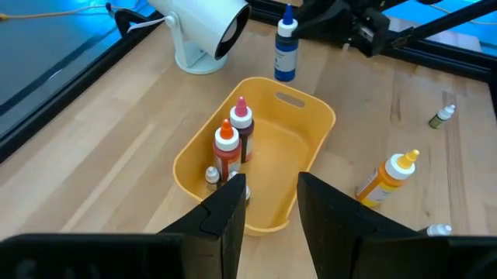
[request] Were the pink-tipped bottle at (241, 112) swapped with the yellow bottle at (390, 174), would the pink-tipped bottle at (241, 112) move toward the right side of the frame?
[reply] yes
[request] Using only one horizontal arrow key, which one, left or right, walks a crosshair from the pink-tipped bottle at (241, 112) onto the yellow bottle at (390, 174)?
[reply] right
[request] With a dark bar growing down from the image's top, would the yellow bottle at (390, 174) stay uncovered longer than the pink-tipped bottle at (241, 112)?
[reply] yes
